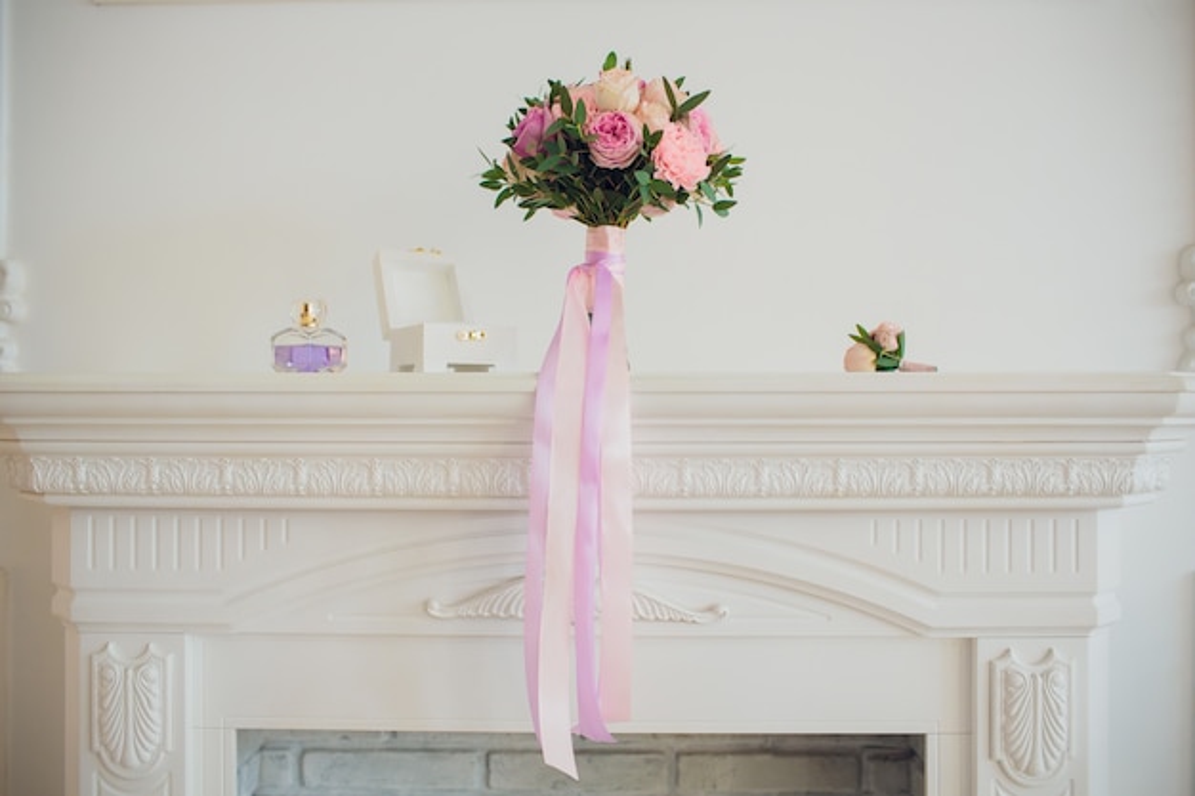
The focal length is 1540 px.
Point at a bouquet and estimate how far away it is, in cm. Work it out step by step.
Pixel: (613, 151)
Edge pixels: (487, 157), (739, 157)
Size in the image = 739 − 487 = 252 px
Real size ≈ 26.0 cm
Depth = focal length × real size ÷ size in the image = 1540 × 26.0 ÷ 252 = 158.9 cm
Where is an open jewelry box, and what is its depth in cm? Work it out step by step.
Pixel: (434, 317)
Edge pixels: (375, 258), (506, 369)
Size in the image = √((506 − 375)² + (369 − 258)²) = 172 px
Real size ≈ 19.7 cm
Depth = focal length × real size ÷ size in the image = 1540 × 19.7 ÷ 172 = 176.4 cm
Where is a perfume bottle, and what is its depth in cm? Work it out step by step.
Pixel: (310, 342)
Edge pixels: (270, 338), (346, 350)
Size in the image = √((346 − 270)² + (350 − 338)²) = 77 px
Real size ≈ 8.7 cm
Depth = focal length × real size ÷ size in the image = 1540 × 8.7 ÷ 77 = 174.0 cm
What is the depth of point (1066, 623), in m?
1.63
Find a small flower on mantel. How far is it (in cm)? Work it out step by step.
Pixel: (880, 350)
Edge pixels: (848, 348), (936, 367)
Size in the image = √((936 − 848)² + (367 − 348)²) = 90 px
Real size ≈ 9.8 cm
Depth = focal length × real size ÷ size in the image = 1540 × 9.8 ÷ 90 = 167.7 cm
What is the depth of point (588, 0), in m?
1.93
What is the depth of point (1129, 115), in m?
1.92
